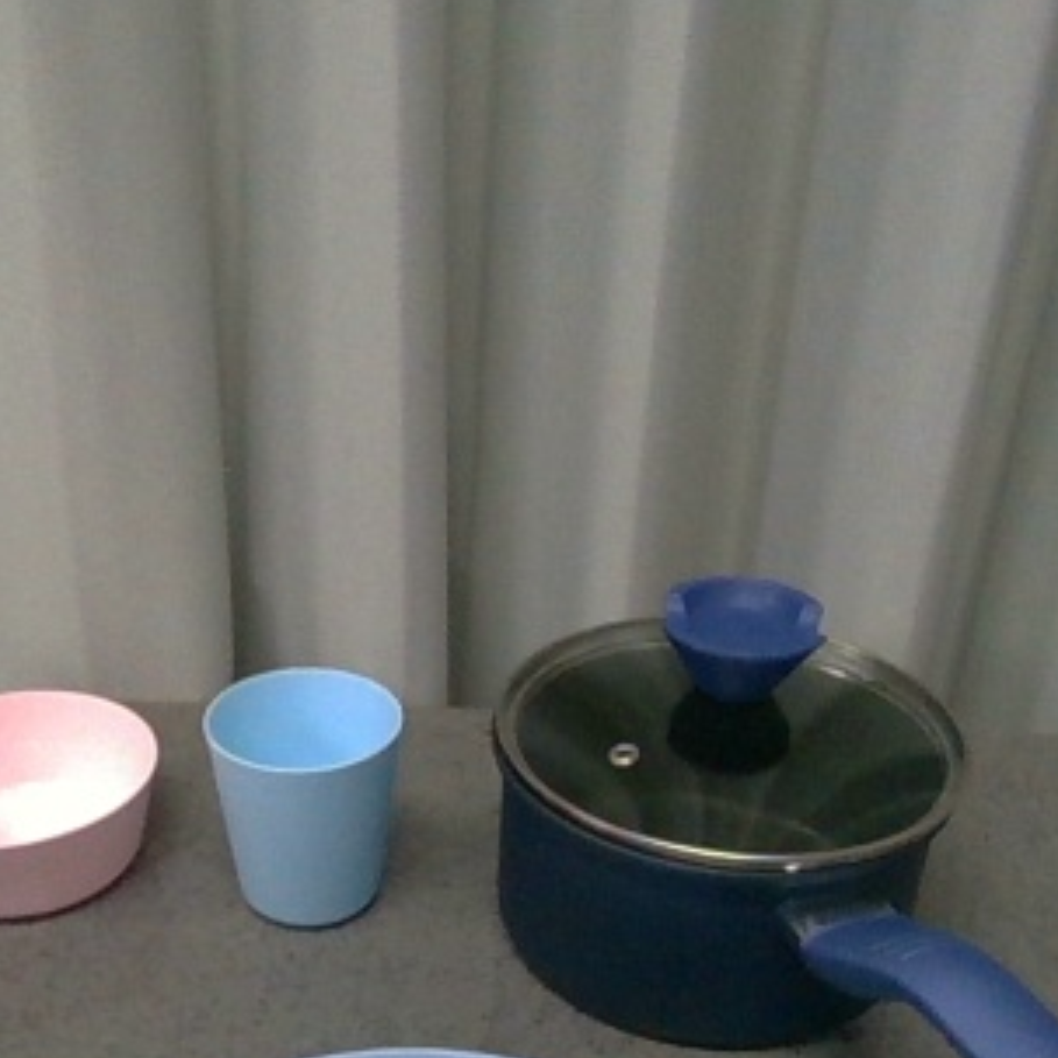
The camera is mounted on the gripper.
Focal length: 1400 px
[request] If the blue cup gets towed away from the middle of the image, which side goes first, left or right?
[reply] Left
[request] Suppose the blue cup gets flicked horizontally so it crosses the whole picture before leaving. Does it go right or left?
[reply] Right
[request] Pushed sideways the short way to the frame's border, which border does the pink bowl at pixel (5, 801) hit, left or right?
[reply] Left
